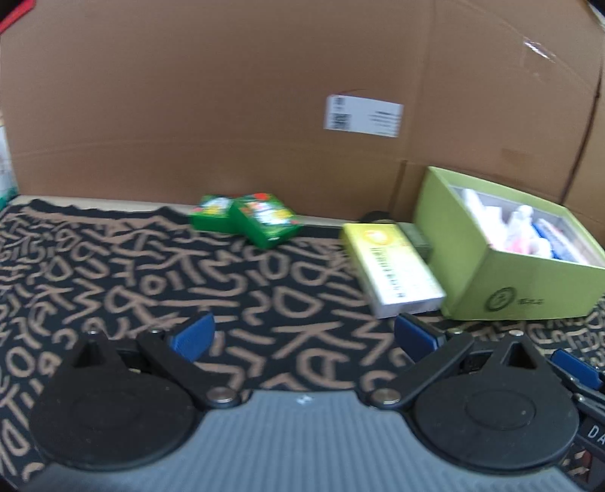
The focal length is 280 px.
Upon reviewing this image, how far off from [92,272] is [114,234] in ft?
0.210

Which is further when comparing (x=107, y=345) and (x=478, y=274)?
(x=478, y=274)

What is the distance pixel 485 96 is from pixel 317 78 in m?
0.203

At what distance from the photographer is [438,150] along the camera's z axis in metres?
0.296

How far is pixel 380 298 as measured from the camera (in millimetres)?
223

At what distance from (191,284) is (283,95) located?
0.684 ft

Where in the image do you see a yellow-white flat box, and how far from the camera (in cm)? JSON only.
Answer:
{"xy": [393, 265], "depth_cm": 25.7}

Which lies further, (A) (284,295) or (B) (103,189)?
(B) (103,189)

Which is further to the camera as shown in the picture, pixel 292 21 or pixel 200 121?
pixel 200 121

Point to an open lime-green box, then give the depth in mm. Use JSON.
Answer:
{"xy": [507, 276], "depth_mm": 193}

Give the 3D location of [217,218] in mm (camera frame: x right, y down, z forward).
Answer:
(-91, -29, 291)

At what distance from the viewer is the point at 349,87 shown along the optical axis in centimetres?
25.7

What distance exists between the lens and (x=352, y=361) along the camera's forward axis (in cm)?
19.3

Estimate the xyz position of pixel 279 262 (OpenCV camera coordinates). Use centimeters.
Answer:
(-2.3, 1.7, 27.2)

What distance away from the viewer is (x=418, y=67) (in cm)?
23.7

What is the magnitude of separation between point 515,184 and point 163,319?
0.465m

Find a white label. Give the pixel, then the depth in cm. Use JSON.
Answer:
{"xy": [363, 115], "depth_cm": 27.6}

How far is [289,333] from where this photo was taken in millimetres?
207

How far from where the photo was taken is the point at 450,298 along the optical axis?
0.229 metres

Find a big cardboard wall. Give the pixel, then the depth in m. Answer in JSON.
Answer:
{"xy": [227, 114], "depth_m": 0.275}

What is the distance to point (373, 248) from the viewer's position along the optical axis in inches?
10.79
